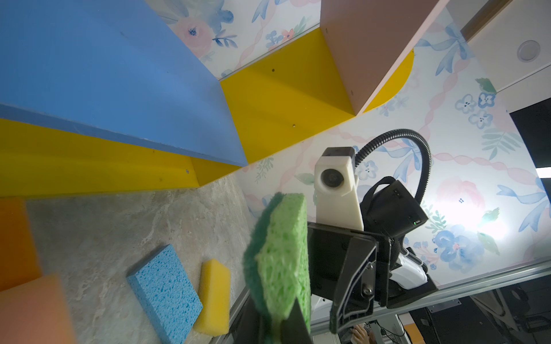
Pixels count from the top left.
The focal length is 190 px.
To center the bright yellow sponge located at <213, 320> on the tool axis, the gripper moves 0.10 metres left and 0.27 metres down.
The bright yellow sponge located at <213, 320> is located 0.32 metres from the end effector's fingertips.
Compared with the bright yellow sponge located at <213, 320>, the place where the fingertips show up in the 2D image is higher.
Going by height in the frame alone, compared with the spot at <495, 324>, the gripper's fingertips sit higher.
